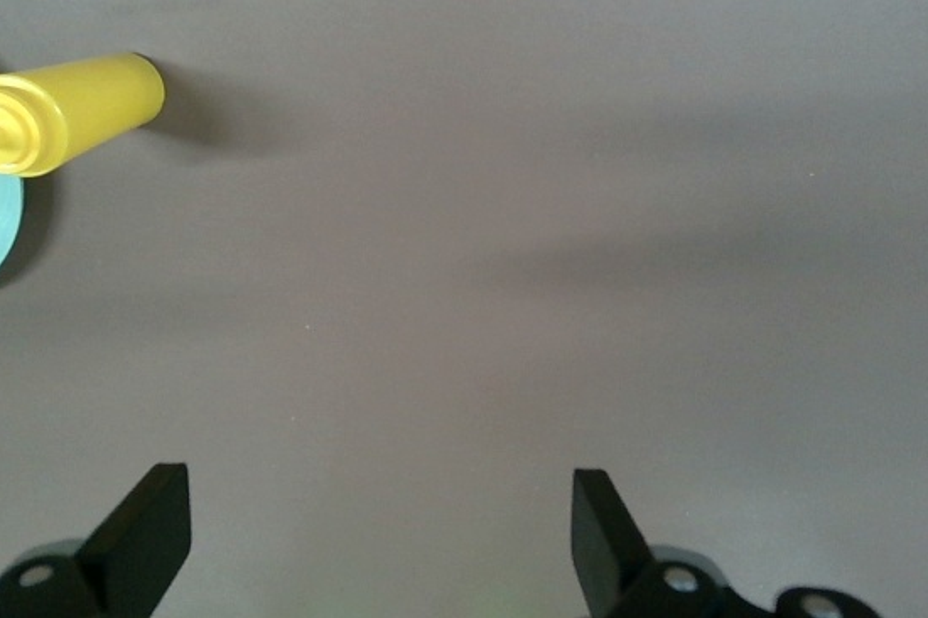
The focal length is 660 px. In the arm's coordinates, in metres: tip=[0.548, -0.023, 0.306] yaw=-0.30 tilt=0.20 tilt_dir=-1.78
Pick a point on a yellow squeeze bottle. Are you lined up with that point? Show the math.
Yellow squeeze bottle: at (22, 124)
Where the gripper would land: (400, 193)
Gap right in the image ≈ -0.165 m
Gap up in the image ≈ 0.070 m
Image right, in the arm's axes = (cos(yaw), sin(yaw)) = (cos(-0.30), sin(-0.30)) = (0.955, -0.296)
Image up, in the arm's axes = (-sin(yaw), cos(yaw)) = (0.296, 0.955)
Move = gap right × image right + gap up × image up = -0.165 × (0.955, -0.296) + 0.070 × (0.296, 0.955) = (-0.137, 0.116) m
Goal = tip + move = (0.548, -0.023) + (-0.137, 0.116) = (0.411, 0.093) m
Distance to move = √((-0.137)² + 0.116²) = 0.180 m
Lined up (within 0.02 m)? 0.180 ≥ 0.02, so no
